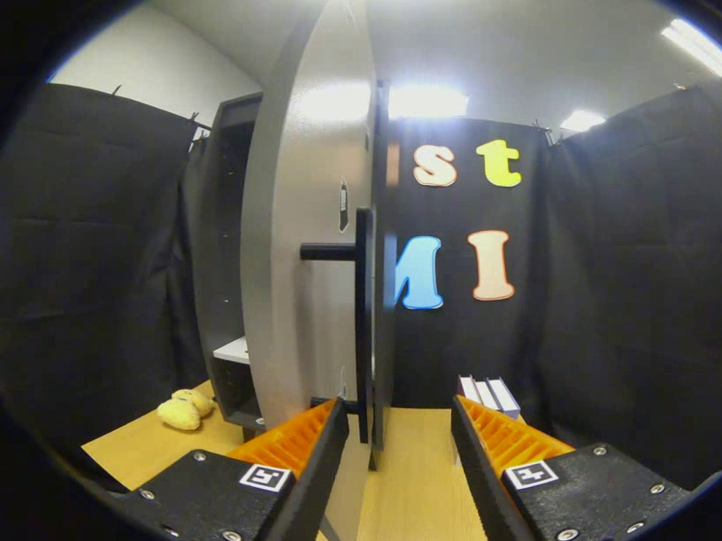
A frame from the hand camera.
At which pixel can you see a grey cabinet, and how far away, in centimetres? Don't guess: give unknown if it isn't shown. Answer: (x=223, y=240), 62.4 cm
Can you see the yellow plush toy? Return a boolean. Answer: True
